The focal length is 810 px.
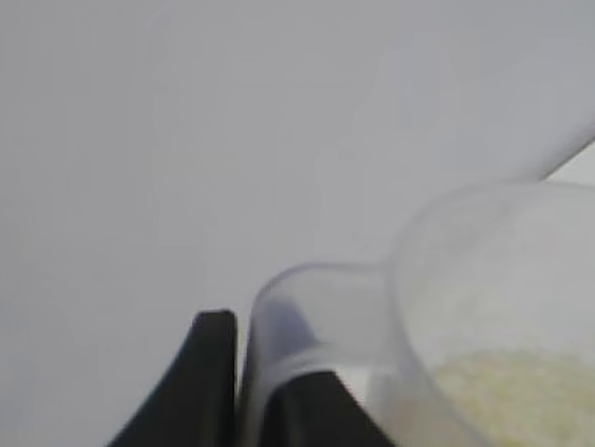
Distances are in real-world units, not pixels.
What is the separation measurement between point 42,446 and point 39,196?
0.14 m

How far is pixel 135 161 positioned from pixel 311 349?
30.3cm

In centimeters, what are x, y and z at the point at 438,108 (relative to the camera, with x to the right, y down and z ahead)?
(9.2, -7.6, 53.5)

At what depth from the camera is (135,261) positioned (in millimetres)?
418

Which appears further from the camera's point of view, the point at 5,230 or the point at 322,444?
the point at 5,230

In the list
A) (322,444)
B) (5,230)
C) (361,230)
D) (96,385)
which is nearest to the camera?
(322,444)

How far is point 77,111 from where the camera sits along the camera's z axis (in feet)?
1.20

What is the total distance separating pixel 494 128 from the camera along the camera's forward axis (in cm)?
58.7

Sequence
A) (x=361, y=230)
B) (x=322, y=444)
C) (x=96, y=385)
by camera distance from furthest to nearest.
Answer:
(x=361, y=230) → (x=96, y=385) → (x=322, y=444)

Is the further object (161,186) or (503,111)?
(503,111)

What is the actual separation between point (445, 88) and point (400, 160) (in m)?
0.06

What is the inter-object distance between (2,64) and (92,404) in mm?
190

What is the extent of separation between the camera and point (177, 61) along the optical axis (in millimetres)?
395

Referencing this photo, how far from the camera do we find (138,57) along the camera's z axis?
37.7 centimetres

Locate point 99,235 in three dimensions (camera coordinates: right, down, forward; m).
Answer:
(-0.099, 0.006, 0.398)

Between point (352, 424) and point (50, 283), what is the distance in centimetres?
32.6

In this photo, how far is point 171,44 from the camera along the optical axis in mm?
389

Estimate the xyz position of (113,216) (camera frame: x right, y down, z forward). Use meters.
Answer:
(-0.092, -0.003, 0.399)

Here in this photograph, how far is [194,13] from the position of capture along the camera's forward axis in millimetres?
398

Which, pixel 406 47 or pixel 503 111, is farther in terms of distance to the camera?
pixel 503 111

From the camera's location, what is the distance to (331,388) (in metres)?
0.10

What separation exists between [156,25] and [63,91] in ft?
0.19

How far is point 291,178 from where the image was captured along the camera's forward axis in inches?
18.67
